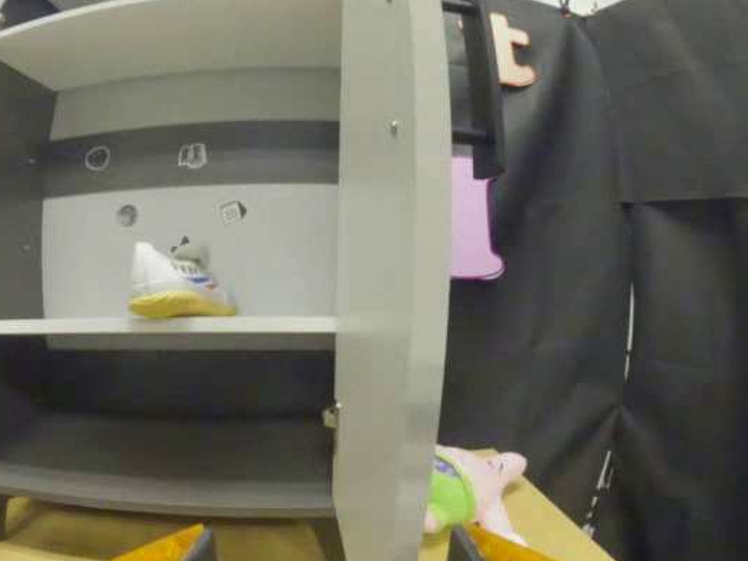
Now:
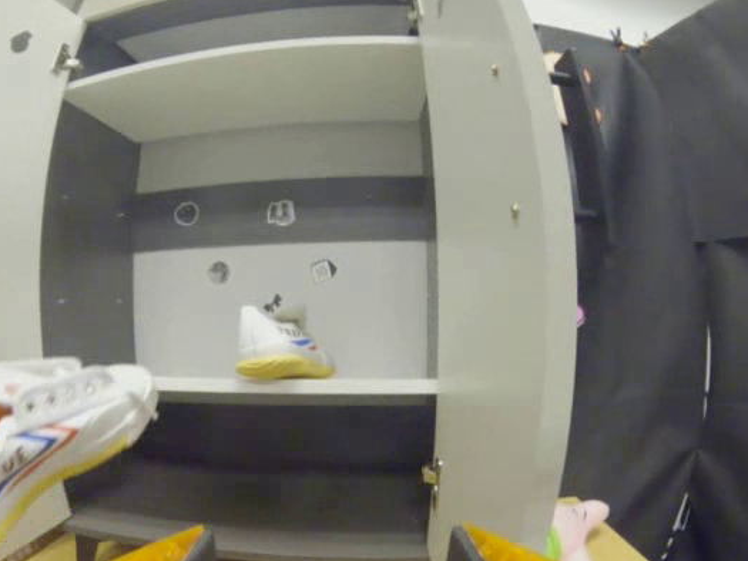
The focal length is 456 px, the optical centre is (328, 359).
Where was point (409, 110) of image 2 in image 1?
[327, 56]
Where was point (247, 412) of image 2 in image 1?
[152, 357]
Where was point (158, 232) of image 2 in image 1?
[69, 177]
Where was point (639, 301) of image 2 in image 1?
[561, 255]
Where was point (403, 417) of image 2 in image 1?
[309, 361]
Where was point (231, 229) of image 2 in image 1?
[141, 173]
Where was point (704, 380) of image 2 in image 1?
[627, 339]
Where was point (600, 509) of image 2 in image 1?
[518, 461]
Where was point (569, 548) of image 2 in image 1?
[484, 502]
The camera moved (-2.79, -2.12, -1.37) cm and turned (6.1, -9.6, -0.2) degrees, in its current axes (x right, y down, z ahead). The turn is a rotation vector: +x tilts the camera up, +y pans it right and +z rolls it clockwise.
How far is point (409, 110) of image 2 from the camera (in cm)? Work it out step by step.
Match in image 1: (327, 56)
Lens distortion: too large to triangulate
Depth ≈ 60.2 cm
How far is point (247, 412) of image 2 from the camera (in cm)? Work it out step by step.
Match in image 1: (152, 357)
Lens distortion: too large to triangulate
Depth ≈ 71.9 cm
